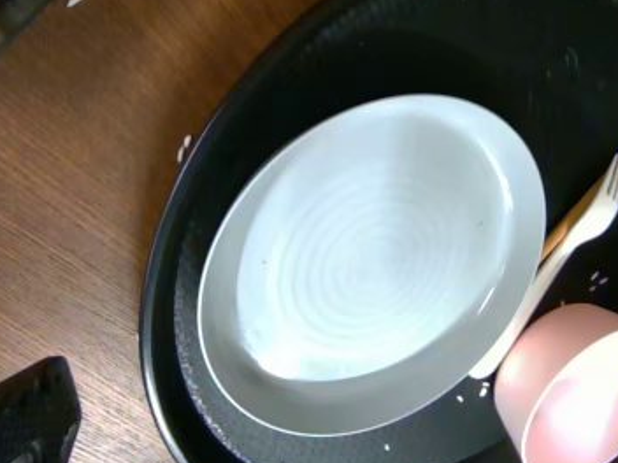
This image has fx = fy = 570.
In this wrist-cam shot, is the black tray located at column 522, row 18 on the left or the right side of the fingers? Answer: Right
To point my fingers straight at the black tray located at column 522, row 18, up or down in my image? Answer: Up
What is the depth gap between the gripper fingertips and the black tray located at column 522, row 18, along the approach direction only? Answer in centimeters. Answer: Approx. 21.0 cm
